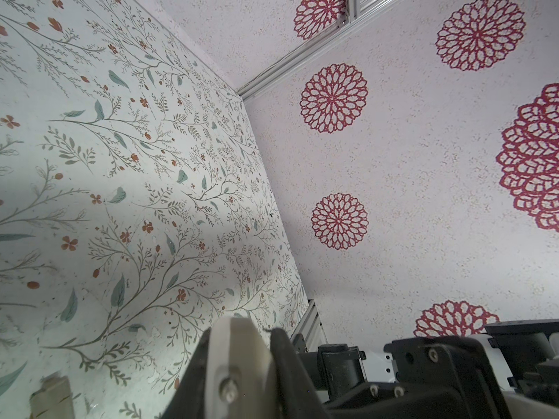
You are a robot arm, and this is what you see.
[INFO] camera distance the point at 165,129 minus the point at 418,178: -0.348 metres.
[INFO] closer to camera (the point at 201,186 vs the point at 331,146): The point at 201,186.
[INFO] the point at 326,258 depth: 0.808 metres.
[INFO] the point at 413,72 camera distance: 0.727 metres.
